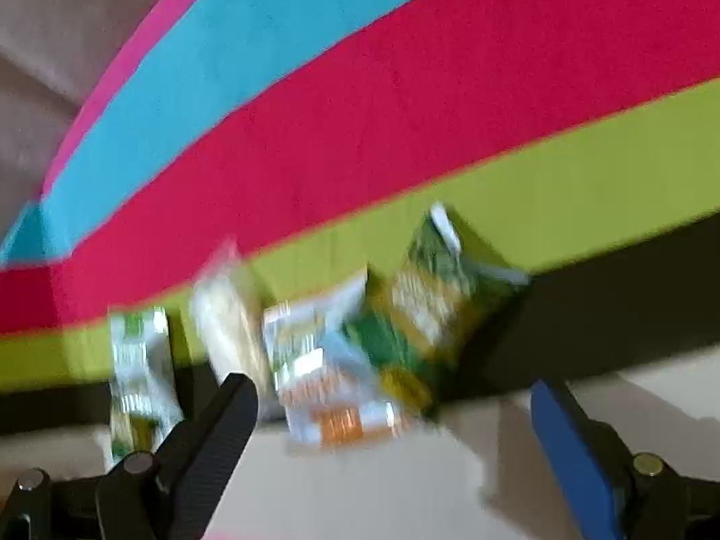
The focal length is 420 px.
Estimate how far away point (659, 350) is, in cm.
10.4
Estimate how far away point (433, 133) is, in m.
0.138
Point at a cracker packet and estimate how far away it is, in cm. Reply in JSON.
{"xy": [413, 327], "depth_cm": 13.1}
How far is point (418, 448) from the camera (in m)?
0.137
